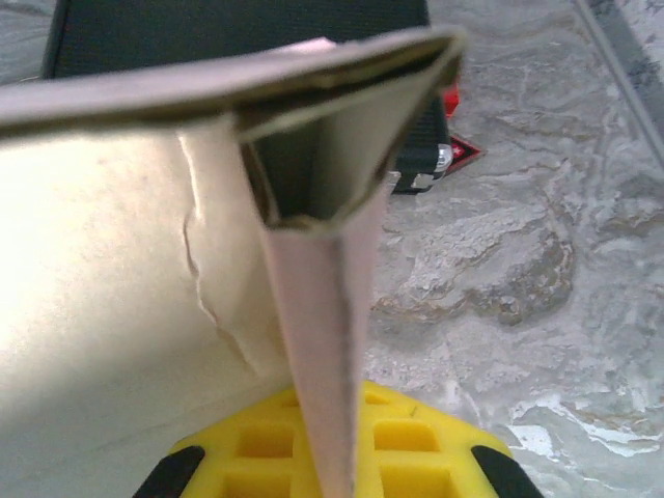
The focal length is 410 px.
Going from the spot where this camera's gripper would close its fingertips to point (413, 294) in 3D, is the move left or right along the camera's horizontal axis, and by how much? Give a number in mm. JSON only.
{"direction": "right", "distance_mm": 63}

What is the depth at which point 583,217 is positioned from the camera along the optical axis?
0.372 metres

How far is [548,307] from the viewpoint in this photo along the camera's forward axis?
338 millimetres

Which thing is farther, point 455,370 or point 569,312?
point 569,312

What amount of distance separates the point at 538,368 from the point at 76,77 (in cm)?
40.6

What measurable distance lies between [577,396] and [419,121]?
0.813ft

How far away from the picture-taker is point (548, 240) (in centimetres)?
35.9

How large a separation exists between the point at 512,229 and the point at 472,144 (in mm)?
87

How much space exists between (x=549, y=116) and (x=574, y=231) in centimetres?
12.6

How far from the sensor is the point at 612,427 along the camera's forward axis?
31.1 cm

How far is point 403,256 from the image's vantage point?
1.104ft

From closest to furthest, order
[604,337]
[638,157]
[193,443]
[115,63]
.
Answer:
1. [193,443]
2. [115,63]
3. [604,337]
4. [638,157]

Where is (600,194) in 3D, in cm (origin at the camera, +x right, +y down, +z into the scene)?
(25.5, -5.3, 38.4)

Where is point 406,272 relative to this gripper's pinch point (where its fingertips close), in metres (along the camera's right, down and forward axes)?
(0.059, -0.017, 0.239)

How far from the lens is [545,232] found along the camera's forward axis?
0.361 meters

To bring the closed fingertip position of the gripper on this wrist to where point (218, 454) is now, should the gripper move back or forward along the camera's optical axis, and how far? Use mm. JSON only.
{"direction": "back", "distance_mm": 31}

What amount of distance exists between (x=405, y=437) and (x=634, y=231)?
40.7cm

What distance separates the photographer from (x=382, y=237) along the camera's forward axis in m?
0.339

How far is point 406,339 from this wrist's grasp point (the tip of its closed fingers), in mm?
230

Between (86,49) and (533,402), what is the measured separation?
42.3 cm

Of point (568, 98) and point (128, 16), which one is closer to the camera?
point (128, 16)

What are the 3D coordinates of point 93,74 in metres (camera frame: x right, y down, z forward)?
(-0.169, -0.124, 0.283)

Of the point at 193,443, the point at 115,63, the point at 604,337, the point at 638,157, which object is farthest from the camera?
the point at 638,157

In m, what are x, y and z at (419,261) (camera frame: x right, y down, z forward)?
(0.072, 0.010, 0.337)

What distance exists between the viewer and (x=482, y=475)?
56 mm

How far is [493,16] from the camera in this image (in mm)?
447

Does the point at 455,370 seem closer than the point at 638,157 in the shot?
Yes
